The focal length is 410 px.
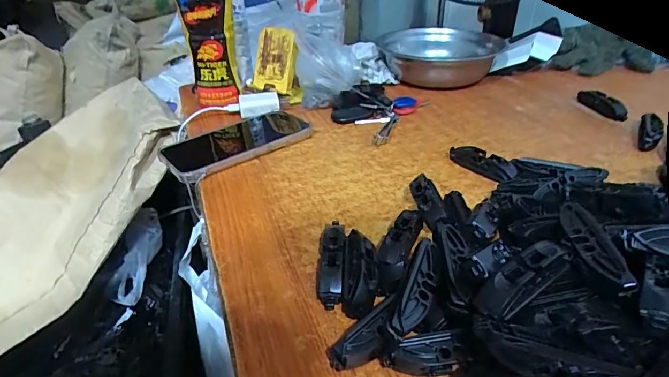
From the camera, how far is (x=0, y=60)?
46.57 inches

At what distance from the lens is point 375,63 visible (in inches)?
25.45

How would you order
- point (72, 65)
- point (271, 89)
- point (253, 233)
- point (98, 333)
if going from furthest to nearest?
point (72, 65) → point (98, 333) → point (271, 89) → point (253, 233)

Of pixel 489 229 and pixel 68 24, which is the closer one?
pixel 489 229

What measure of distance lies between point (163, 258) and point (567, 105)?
2.480ft

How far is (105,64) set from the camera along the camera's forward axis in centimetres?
124.1

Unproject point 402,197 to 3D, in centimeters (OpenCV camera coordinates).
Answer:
(6.4, 0.9, 38.4)

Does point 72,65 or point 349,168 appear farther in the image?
point 72,65

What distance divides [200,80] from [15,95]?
101.5 cm

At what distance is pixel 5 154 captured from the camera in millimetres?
1070

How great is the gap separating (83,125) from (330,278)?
0.70 metres

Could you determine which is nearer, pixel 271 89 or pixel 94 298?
pixel 271 89

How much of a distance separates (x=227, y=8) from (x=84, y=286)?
0.48 metres

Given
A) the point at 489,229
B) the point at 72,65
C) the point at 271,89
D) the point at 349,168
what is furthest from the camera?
the point at 72,65

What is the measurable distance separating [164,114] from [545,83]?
0.63m

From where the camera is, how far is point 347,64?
547mm

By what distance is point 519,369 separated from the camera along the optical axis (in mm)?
202

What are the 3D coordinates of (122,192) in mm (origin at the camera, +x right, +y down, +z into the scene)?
(-337, 6, 646)

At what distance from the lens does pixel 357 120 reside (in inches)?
20.89

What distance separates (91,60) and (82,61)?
0.05 m

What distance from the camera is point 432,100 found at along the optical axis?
1.908 ft

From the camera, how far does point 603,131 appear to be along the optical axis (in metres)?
0.48

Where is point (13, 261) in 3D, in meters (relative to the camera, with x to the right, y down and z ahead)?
(-0.518, 0.118, 0.656)
